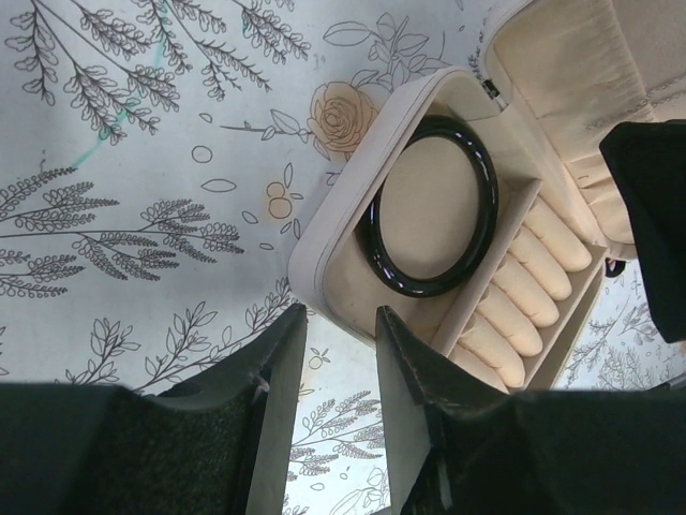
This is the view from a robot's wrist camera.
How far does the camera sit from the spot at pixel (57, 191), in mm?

116 mm.

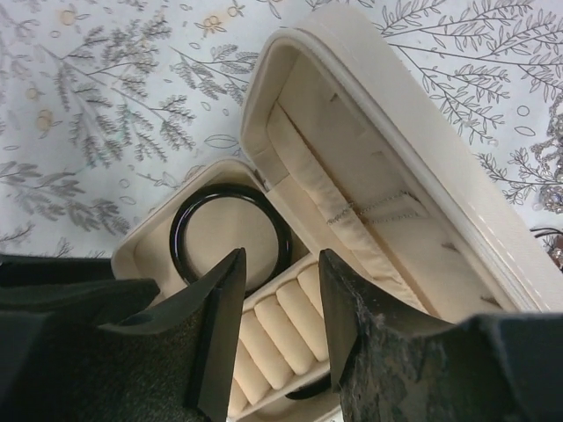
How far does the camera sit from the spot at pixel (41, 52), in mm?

222 mm.

